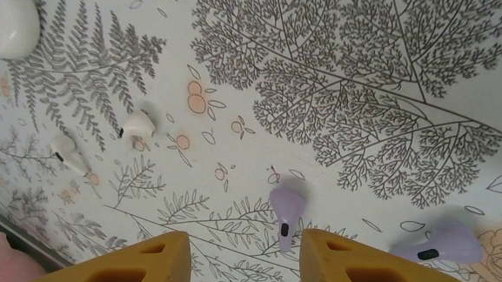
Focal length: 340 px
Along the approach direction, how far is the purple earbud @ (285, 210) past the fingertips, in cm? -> 4.6 centimeters.
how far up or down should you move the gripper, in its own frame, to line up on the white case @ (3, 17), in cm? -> Up 3.8 centimeters.
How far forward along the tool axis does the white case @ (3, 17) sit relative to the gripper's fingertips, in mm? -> 146 millimeters.
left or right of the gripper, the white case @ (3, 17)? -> Left.
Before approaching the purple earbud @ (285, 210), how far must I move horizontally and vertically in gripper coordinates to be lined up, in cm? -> Right 1.7 centimeters / down 2.6 centimeters.
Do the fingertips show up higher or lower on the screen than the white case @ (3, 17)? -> Lower.
